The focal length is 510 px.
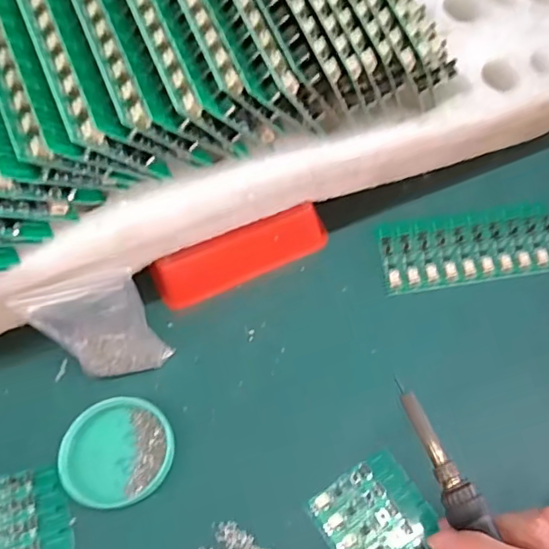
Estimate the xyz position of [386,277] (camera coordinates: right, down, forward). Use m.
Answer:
(0.084, 0.003, 0.376)

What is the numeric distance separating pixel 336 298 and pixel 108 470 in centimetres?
19.0

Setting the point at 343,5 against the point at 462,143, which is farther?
the point at 462,143

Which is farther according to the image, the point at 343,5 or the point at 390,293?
the point at 390,293

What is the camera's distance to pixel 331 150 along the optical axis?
32.7 cm

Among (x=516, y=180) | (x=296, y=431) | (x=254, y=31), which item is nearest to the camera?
(x=254, y=31)

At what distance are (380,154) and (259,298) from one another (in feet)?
0.433

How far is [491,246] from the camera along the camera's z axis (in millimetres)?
377

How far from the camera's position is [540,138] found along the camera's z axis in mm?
426

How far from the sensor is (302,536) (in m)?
0.293

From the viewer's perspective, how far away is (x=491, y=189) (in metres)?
0.405

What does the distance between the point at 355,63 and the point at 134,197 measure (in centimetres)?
14.1

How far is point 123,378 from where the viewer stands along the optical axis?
0.361 meters

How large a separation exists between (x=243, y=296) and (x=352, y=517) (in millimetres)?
175

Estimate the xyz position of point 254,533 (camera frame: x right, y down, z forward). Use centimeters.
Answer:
(-1.2, 15.7, 29.8)

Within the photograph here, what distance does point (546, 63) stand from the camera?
37.1 cm

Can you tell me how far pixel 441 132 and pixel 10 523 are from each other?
362mm

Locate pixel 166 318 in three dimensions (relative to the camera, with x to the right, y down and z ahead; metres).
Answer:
(-0.076, 0.033, 0.384)

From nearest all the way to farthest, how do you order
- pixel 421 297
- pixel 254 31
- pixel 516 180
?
1. pixel 254 31
2. pixel 421 297
3. pixel 516 180

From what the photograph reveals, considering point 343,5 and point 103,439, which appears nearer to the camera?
point 343,5

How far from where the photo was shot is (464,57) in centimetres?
36.6

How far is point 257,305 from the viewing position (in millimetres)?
382

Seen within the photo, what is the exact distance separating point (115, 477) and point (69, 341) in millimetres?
90
